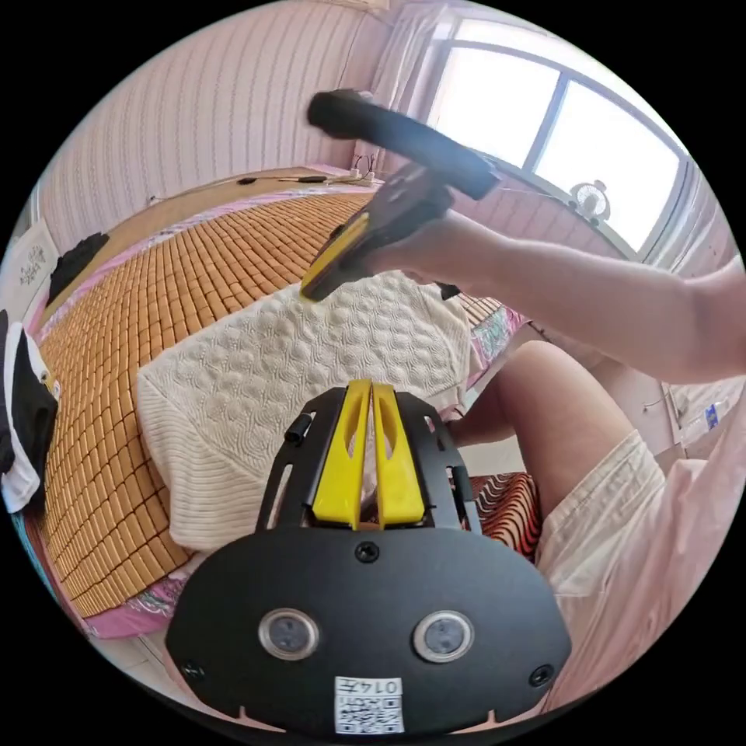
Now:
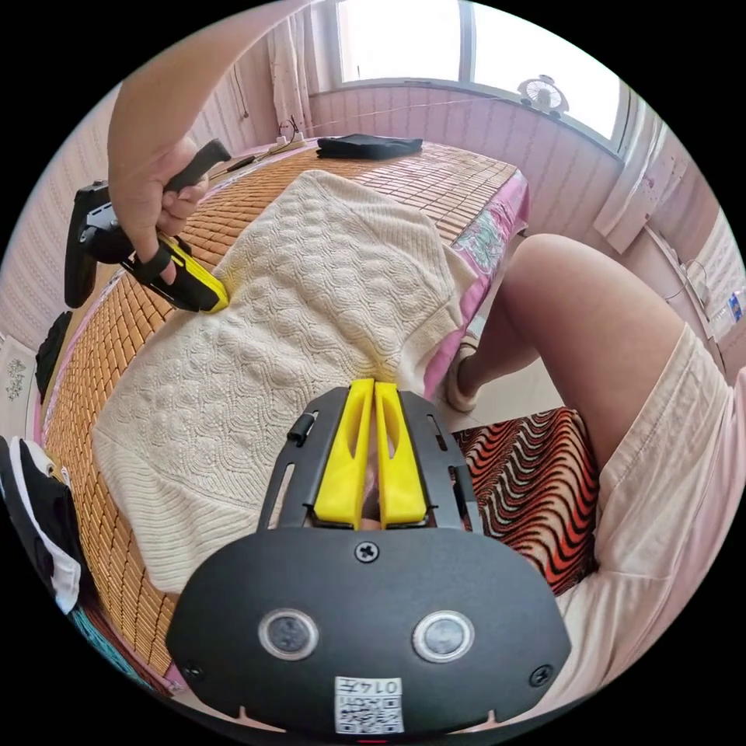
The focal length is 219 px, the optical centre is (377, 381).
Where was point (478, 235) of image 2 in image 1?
[490, 328]
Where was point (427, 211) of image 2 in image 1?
[459, 300]
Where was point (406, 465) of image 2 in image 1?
moved
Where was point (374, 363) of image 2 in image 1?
hidden
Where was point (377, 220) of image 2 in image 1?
[427, 304]
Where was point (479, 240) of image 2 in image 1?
[489, 333]
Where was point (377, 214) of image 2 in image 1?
[428, 299]
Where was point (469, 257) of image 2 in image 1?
[479, 346]
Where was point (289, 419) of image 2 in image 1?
hidden
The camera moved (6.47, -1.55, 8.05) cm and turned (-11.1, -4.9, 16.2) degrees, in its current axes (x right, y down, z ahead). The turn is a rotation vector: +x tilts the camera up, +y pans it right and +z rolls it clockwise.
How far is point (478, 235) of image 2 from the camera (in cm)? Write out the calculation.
Same point in image 1: (490, 328)
Lens distortion: too large to triangulate
Depth by eye ≈ 30.5 cm
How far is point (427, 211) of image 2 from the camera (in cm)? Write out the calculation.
Same point in image 1: (459, 300)
Lens distortion: too large to triangulate
Depth by eye ≈ 31.6 cm
